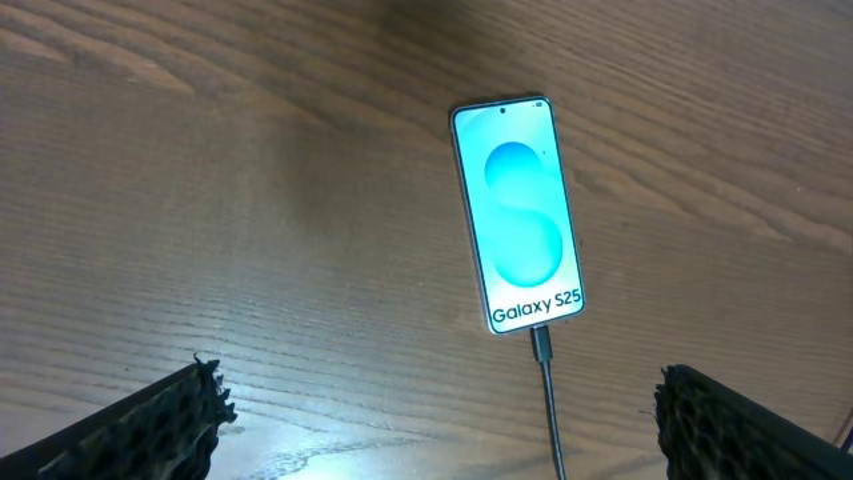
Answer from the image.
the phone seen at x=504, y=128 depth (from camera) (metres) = 0.27
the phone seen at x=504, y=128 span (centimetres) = 15
